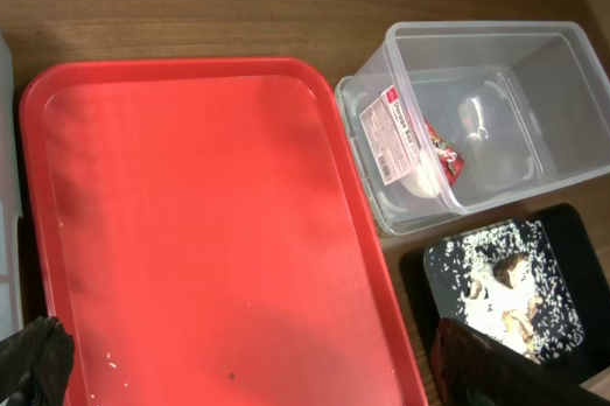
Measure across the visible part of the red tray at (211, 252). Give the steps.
Real span ≈ 29.9 cm
Edges: (39, 244), (374, 232)
Span in pixels = √((374 − 39)² + (244 − 232)²) = 335 px
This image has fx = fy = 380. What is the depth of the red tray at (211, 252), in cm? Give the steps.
Distance = focal length × real span ÷ span in pixels = 380 × 29.9 ÷ 335 = 33.9 cm
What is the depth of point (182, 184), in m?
0.344
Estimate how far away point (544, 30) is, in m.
0.450
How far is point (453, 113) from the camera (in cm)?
48.6
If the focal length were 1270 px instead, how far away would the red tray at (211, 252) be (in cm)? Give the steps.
Distance = focal length × real span ÷ span in pixels = 1270 × 29.9 ÷ 335 = 113.4 cm
